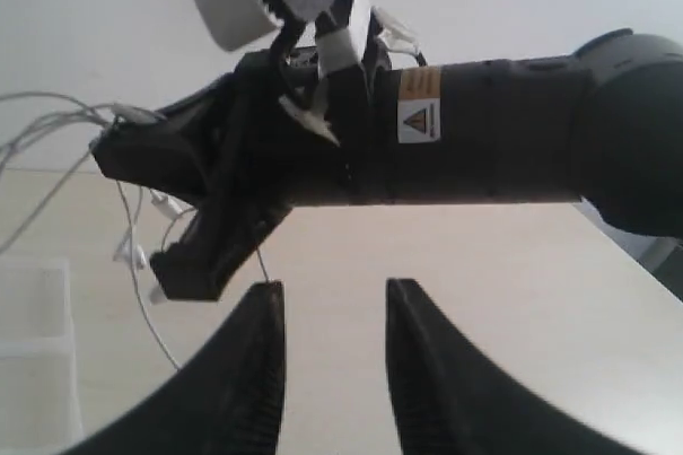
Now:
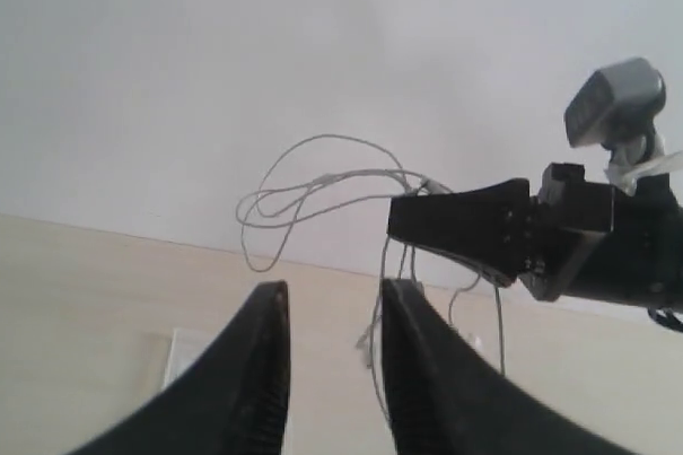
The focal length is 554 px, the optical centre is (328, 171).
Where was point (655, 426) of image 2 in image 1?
[437, 272]
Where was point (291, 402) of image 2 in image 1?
[87, 315]
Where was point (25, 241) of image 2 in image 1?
out of view
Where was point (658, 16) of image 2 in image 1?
out of view
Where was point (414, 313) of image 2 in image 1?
on the gripper
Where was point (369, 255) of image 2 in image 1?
hidden
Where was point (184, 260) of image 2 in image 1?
out of view
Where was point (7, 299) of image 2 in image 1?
out of view
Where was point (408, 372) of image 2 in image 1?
on the gripper
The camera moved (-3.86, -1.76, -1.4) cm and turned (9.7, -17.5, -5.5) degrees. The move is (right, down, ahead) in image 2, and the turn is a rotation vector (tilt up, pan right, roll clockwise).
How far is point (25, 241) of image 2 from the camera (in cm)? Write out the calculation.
In image 1: out of view, so can't triangulate
Depth by eye ≈ 61.2 cm
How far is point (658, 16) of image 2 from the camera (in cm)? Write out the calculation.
In image 1: out of view, so can't triangulate
Depth by eye ≈ 59.1 cm
